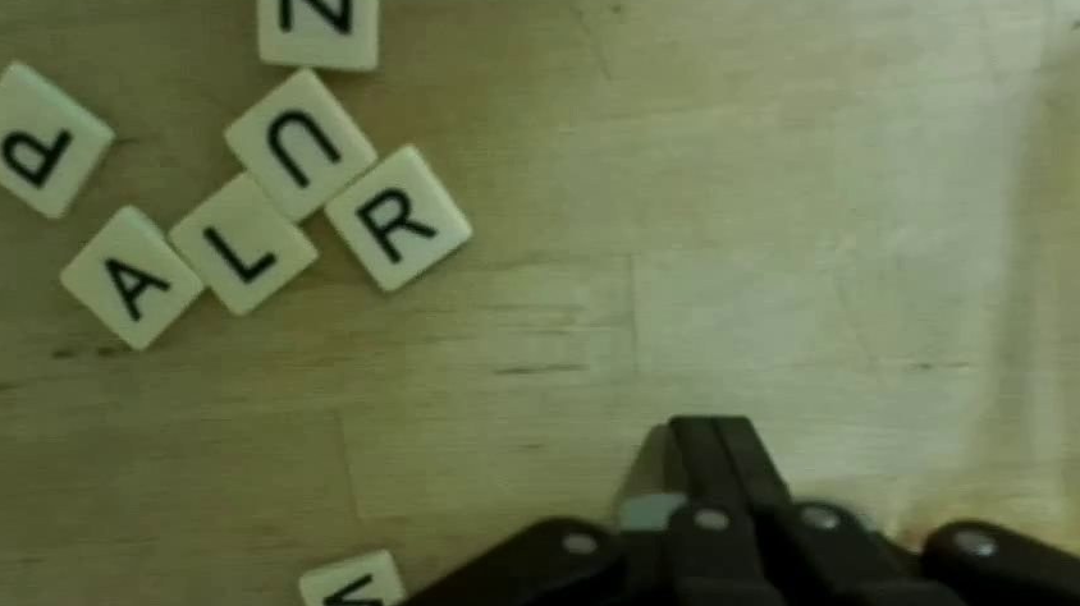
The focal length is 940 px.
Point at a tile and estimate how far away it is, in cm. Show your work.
Position in the image: (394, 214)
Edge pixels: (367, 176), (432, 266)
Span in pixels = √((432 - 367)² + (266 - 176)²) = 111 px
Actual span ≈ 1.8 cm
Depth = focal length · actual span / span in pixels = 940 · 1.8 / 111 = 15.2 cm
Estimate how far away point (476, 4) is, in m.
0.151
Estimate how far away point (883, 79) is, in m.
0.154
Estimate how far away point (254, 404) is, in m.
0.175
